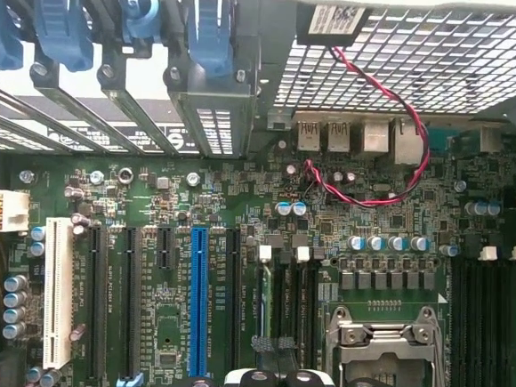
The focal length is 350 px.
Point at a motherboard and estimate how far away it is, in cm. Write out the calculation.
Pixel: (195, 258)
Edges: (25, 289), (451, 266)
Apparent size = √((451 − 25)² + (289 − 266)²) = 427 px
Real size ≈ 27.0 cm
Distance from the camera = focal length × real size ÷ apparent size = 350 × 27.0 ÷ 427 = 22.1 cm
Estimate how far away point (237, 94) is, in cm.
11.1
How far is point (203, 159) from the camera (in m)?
0.220
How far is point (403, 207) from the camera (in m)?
0.227
